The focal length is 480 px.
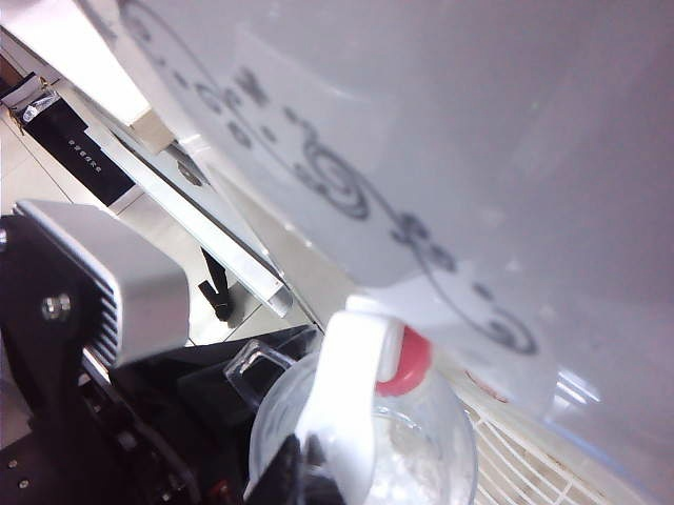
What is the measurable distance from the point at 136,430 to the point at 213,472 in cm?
3.0

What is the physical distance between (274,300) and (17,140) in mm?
1876

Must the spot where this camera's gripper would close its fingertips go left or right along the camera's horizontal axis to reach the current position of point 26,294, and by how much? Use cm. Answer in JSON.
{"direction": "left", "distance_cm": 6.8}

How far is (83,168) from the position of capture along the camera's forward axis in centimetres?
135.8

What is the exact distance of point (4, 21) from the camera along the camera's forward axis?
40.2 cm

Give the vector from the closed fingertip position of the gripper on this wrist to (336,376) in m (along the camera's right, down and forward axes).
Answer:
(0.008, -0.011, 0.004)

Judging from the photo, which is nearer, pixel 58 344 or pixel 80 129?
pixel 58 344

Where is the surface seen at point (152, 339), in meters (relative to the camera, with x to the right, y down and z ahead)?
(-0.052, 0.024, 0.131)

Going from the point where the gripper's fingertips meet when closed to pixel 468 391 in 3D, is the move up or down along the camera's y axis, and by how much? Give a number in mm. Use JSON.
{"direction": "down", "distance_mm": 46}

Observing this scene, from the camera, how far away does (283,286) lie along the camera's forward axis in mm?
427

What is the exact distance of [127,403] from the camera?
0.17 m

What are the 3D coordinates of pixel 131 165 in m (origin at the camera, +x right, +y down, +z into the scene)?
(-0.256, -0.103, 0.582)

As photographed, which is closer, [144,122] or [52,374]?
[52,374]

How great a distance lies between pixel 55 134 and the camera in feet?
4.18

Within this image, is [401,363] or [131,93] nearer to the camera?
[401,363]

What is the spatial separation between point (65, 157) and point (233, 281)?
2.000 feet

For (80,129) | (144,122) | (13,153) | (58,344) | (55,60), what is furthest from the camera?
(13,153)

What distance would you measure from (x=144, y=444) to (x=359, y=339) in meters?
0.10

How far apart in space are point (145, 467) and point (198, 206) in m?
0.37

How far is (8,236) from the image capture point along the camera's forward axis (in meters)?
0.13

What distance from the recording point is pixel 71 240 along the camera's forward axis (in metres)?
0.12

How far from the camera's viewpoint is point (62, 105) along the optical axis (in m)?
1.25

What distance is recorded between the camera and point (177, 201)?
1.698ft

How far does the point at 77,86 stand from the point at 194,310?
90.8 centimetres

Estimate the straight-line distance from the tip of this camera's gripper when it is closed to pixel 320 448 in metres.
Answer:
0.008

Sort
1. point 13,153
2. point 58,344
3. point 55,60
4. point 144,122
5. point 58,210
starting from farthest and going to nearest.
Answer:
1. point 13,153
2. point 55,60
3. point 144,122
4. point 58,210
5. point 58,344

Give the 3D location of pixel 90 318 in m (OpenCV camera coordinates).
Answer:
(-0.061, 0.016, 0.116)
